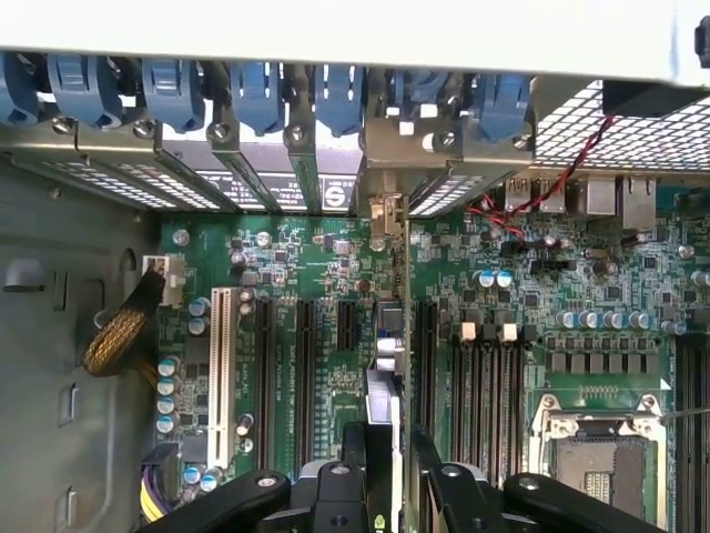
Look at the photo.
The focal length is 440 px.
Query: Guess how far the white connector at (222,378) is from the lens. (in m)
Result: 0.210 m.
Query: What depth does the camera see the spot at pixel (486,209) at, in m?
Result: 0.220 m.
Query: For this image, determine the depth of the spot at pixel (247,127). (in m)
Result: 0.113 m.
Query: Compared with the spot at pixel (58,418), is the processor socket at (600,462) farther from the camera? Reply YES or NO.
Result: YES.
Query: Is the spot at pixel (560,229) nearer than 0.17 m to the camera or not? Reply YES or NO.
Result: NO.
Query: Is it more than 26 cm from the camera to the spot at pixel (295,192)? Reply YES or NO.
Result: NO.
